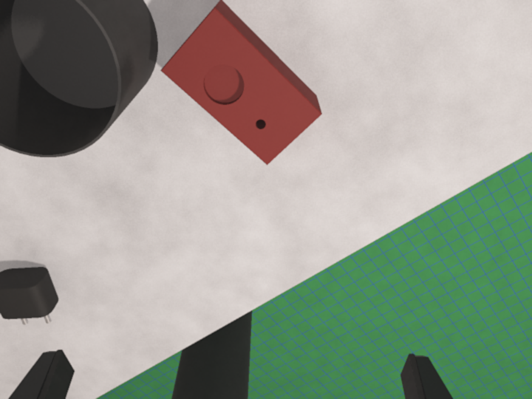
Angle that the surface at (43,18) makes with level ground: 0°
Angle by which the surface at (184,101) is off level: 0°
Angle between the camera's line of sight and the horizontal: 61°
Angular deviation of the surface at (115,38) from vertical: 0°
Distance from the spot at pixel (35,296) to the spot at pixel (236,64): 9.2 inches
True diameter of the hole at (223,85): 0.9 inches
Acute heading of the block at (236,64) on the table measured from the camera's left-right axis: 44°
